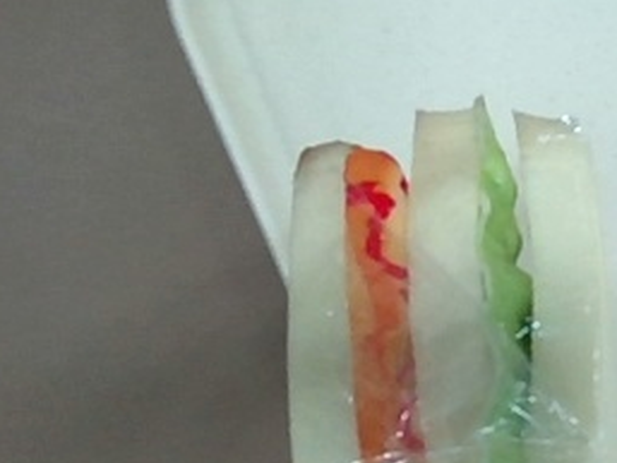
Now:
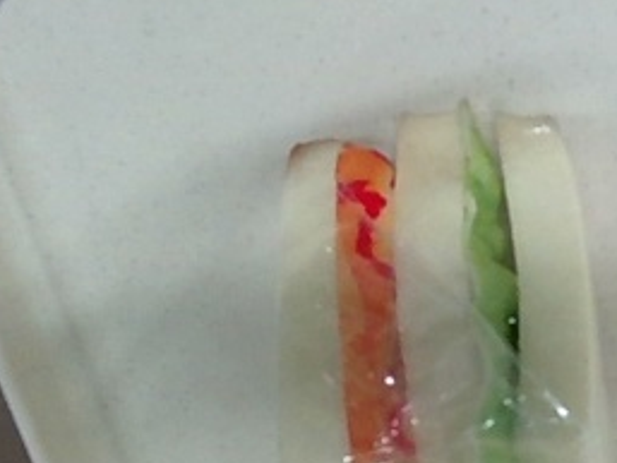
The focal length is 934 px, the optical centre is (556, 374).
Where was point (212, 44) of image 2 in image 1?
[433, 34]
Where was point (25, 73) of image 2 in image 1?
[296, 68]
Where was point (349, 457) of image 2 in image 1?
moved
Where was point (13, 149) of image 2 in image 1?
[288, 125]
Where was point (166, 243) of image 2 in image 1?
hidden
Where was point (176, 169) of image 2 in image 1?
[409, 127]
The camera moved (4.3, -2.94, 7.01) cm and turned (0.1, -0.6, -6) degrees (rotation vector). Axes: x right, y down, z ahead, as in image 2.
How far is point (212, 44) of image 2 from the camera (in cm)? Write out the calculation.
Same point in image 1: (433, 34)
Lens distortion: small
With the camera's turn undone = (433, 34) rotated by (-0.1, 0.6, 6) degrees = (479, 26)
Shift in x = 479 - 212 = 267 px
Pixels from centre = 479 - 556 = -77 px
Depth = (focal length * move right - pixels from centre * move ahead) / shift = (934 * 4.3 - (-77) * 7.01) / 267 = (4016.2 - (-539.77)) / 267 = 4555.97 / 267 = 17.1 cm
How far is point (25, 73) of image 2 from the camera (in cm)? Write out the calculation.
Same point in image 1: (296, 68)
Lens distortion: small
With the camera's turn undone = (296, 68) rotated by (-0.1, 0.6, 6) degrees = (340, 46)
Shift in x = 340 - 25 = 315 px
Pixels from centre = 340 - 556 = -216 px
Depth = (focal length * move right - pixels from centre * move ahead) / shift = (934 * 4.3 - (-216) * 7.01) / 315 = (4016.2 - (-1514.16)) / 315 = 5530.36 / 315 = 17.6 cm
